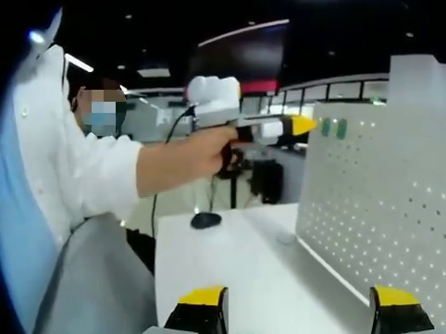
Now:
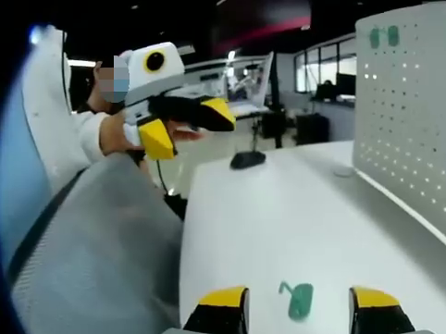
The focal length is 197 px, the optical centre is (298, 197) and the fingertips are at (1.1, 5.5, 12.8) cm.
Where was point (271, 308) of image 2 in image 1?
out of view
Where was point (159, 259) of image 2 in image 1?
[139, 308]
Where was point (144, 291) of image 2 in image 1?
out of view
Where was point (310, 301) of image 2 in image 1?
out of view
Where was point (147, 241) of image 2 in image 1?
[129, 290]
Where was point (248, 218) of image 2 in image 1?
[207, 279]
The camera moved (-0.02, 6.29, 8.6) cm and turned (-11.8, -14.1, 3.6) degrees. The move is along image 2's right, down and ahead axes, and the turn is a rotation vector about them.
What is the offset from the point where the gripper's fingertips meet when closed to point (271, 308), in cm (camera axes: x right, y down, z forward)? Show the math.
Match in image 1: out of view, so can't triangulate
Depth by eye ≈ 18.3 cm
Right of the camera ≈ -2.9 cm
Down from the camera ≈ 11.8 cm
From the fingertips = (right, down, depth) - fingertips = (-2.9, 11.8, 18.3) - (1.1, 5.5, 12.8) = (-4.0, 6.3, 5.5) cm
Between the fingers? no
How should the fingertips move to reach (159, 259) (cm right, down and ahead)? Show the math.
Match in image 1: (139, 308)
Lens distortion: too large to triangulate
Depth by eye ≈ 21.8 cm
Right of the camera ≈ -19.8 cm
Down from the camera ≈ 8.9 cm
From the fingertips = (right, down, depth) - fingertips = (-19.8, 8.9, 21.8) - (1.1, 5.5, 12.8) = (-20.9, 3.4, 9.0) cm
Between the fingers? no
